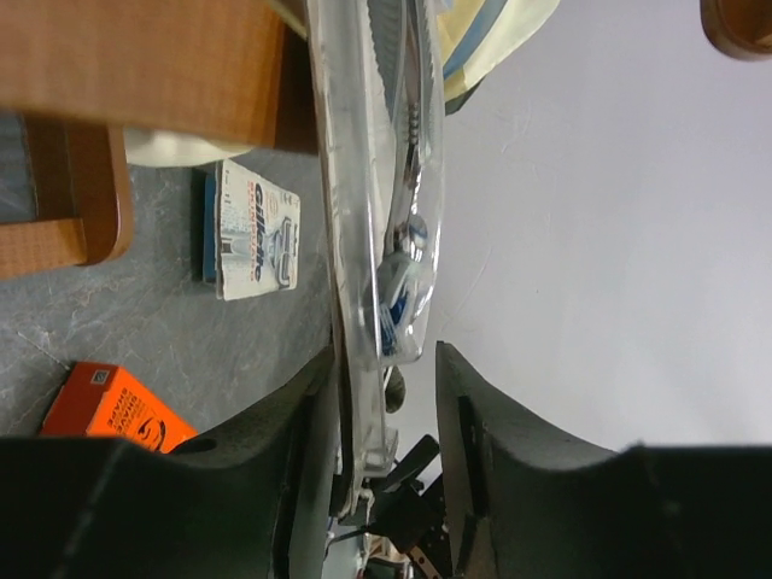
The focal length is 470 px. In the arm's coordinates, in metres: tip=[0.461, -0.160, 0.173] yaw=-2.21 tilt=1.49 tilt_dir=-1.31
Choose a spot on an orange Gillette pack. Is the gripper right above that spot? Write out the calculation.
Orange Gillette pack: pixel (103, 401)
Spot straight below the gripper: left of the picture
Offset right in the picture ≈ 0.053 m
Offset up in the picture ≈ -0.031 m
Picture right, in the arm's axes = (cos(yaw), sin(yaw)) = (cos(-2.21), sin(-2.21)) = (-0.597, -0.803)
Picture up, in the arm's axes = (-sin(yaw), cos(yaw)) = (0.803, -0.597)
Move = offset right * picture right + offset up * picture up = 0.053 * (-0.597, -0.803) + (-0.031) * (0.803, -0.597) = (-0.057, -0.024) m
Goal = tip + move = (0.461, -0.160) + (-0.057, -0.024) = (0.404, -0.184) m
Distance to move = sqrt((-0.057)^2 + (-0.024)^2) = 0.062 m
Lined up (within 0.02 m)? 0.062 >= 0.02, so no
